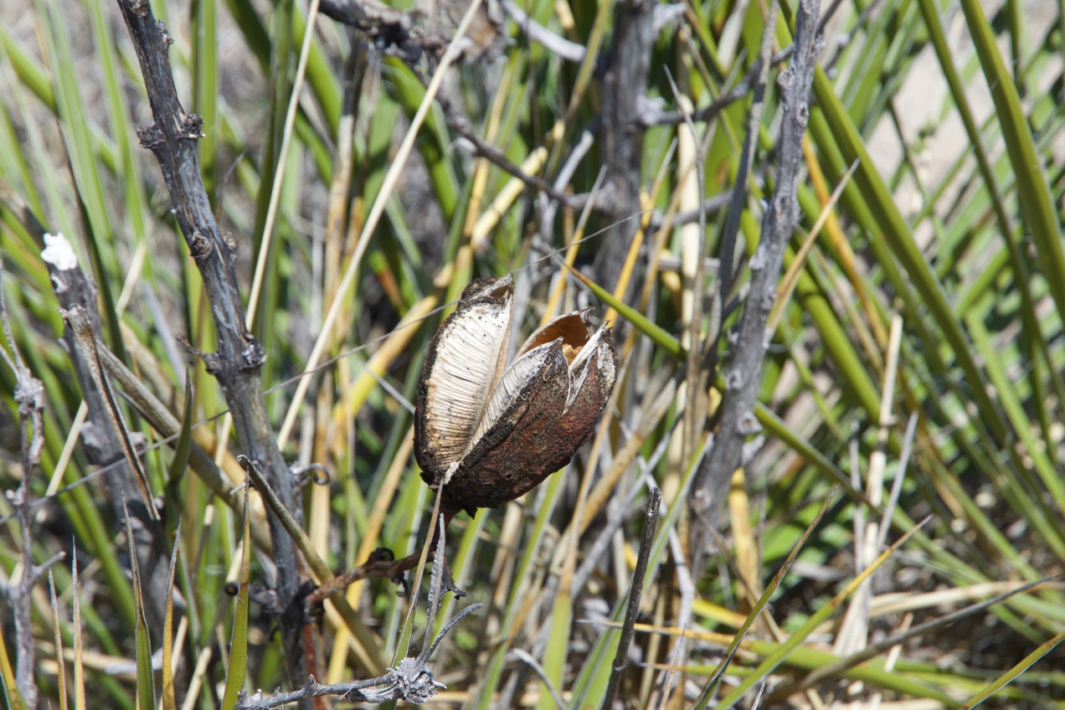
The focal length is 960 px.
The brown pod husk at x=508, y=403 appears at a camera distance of 21.5 cm.
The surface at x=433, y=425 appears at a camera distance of 22.7 cm.
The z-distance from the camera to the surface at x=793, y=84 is 28.3 cm.
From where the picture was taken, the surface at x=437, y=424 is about 22.7 cm away.
